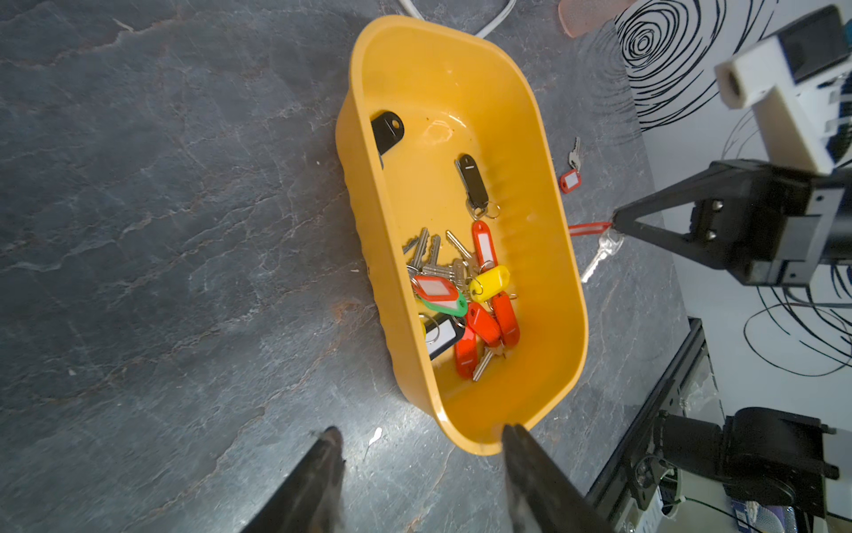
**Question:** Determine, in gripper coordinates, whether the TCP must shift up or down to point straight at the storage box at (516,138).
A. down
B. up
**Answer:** B

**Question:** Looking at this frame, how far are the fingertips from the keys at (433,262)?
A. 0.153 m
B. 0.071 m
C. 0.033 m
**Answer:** A

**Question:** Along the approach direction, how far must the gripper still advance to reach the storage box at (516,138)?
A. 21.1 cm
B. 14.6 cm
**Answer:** A

